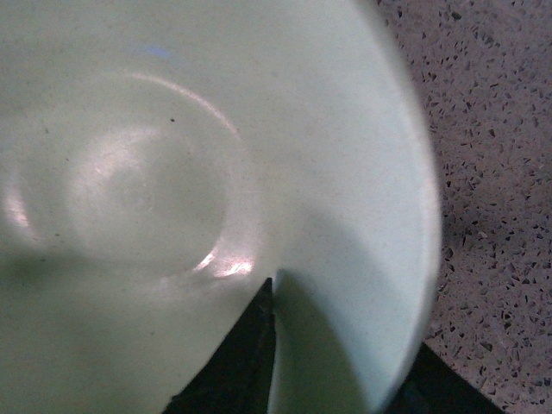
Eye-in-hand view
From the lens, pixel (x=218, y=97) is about 4.2 in away.
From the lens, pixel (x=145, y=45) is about 4.0 in away.
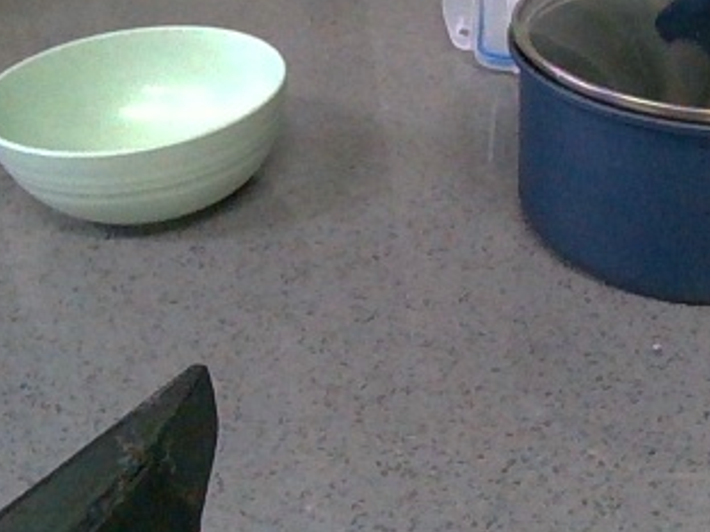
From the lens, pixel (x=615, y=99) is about 12.3 in away.
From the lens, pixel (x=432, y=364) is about 13.5 in away.
